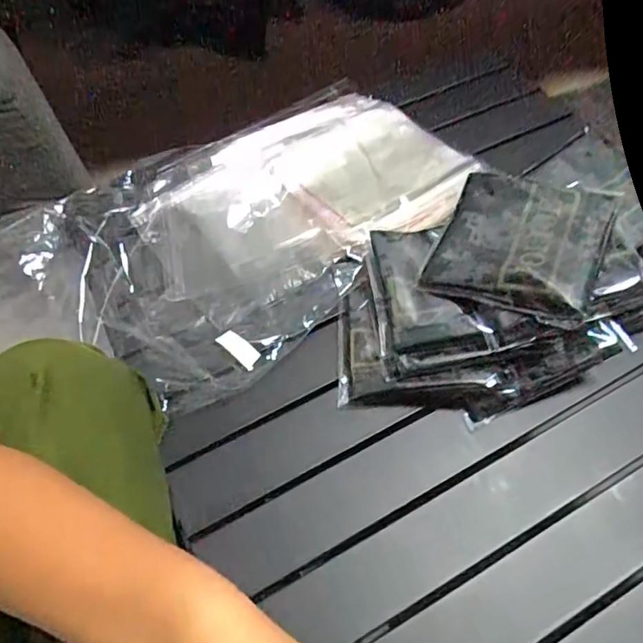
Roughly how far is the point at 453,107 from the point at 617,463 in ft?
1.41

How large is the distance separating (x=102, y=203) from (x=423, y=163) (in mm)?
331

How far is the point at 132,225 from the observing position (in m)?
0.51

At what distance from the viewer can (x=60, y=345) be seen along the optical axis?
0.38 m

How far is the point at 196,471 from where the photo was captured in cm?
41.2

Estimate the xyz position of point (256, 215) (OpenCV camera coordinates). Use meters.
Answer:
(-0.064, -0.105, 0.509)

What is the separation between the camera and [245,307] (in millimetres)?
474

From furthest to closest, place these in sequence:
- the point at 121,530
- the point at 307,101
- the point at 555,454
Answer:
the point at 307,101
the point at 555,454
the point at 121,530

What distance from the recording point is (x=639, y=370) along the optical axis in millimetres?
443

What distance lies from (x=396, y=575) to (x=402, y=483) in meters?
0.07

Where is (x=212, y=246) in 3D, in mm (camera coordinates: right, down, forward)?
(-106, -73, 500)

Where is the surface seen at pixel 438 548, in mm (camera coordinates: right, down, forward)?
(85, 166, 373)

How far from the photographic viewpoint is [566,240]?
40.2cm

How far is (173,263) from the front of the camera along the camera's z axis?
19.60 inches

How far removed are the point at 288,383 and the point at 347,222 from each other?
0.554 ft

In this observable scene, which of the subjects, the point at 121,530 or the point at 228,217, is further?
the point at 228,217

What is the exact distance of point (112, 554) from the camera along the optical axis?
216mm

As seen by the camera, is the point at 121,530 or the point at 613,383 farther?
the point at 613,383

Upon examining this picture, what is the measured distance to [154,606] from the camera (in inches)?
7.62

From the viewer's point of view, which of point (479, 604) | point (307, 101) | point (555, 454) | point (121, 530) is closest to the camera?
point (121, 530)

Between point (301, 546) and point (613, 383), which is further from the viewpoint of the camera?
point (613, 383)

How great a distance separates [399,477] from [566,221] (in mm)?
245

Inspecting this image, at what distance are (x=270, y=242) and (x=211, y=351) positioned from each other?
0.13 m
